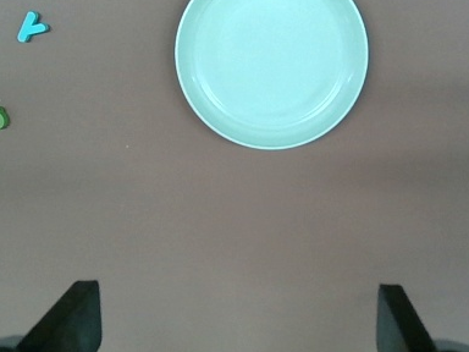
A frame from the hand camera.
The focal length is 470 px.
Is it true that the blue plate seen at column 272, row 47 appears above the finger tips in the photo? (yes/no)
yes
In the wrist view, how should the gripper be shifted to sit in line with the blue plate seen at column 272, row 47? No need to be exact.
13 millimeters to the right, 100 millimeters up
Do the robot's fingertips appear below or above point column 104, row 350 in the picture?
above
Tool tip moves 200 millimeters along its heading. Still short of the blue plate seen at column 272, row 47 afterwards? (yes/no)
yes
